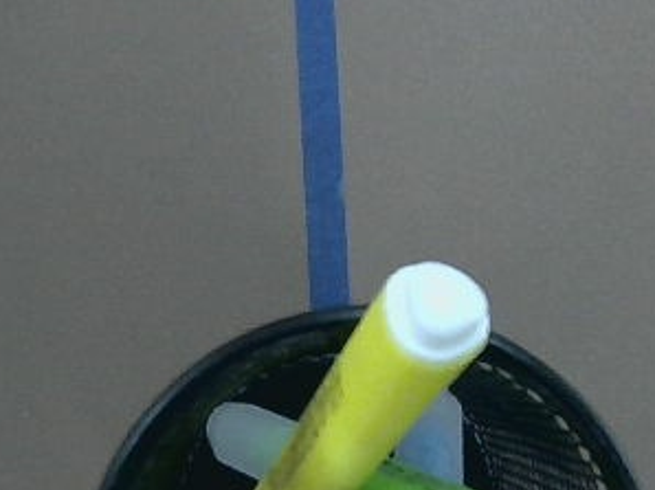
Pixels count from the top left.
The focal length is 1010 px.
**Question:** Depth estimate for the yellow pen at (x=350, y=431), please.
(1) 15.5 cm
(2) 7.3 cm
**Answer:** (1)

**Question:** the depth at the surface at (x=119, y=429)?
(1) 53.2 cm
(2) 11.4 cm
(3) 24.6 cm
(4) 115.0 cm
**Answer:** (3)

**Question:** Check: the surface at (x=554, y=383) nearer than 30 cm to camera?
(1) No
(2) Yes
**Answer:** (2)

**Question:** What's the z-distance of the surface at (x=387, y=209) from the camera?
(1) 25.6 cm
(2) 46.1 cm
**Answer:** (1)

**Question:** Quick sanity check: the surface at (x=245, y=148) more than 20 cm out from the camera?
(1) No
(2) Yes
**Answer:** (2)

